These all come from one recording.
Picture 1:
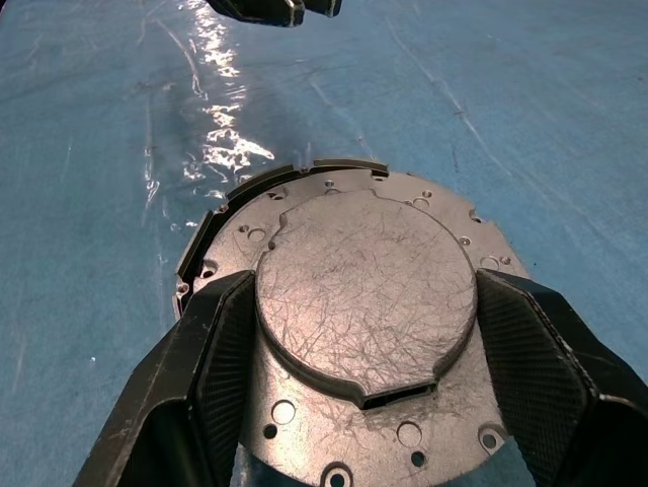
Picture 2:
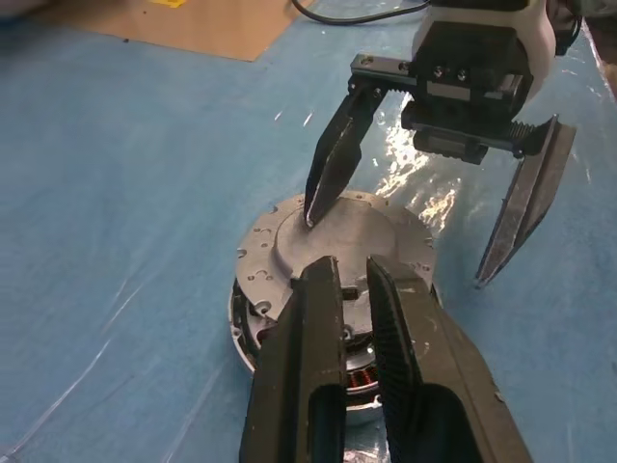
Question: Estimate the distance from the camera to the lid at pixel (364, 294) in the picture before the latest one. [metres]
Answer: 0.094 m

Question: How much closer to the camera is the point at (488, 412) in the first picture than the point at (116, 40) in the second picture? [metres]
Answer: 0.329 m

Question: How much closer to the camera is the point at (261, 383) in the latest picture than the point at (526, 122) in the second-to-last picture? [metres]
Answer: 0.152 m

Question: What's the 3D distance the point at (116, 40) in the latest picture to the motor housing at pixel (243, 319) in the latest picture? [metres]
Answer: 0.403 m

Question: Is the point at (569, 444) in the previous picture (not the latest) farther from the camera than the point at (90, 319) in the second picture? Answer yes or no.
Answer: no

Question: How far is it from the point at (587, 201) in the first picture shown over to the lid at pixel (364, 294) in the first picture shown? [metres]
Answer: 0.140 m

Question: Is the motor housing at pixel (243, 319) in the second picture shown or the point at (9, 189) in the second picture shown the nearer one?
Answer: the motor housing at pixel (243, 319) in the second picture shown

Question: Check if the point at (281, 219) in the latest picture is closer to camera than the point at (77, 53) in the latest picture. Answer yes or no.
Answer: yes

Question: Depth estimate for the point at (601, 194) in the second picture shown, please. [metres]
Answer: 0.272 m

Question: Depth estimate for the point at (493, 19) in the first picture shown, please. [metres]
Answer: 0.310 m

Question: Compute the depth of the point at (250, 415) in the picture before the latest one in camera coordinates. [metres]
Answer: 0.083 m

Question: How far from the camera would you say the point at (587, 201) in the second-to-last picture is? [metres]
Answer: 0.176 m

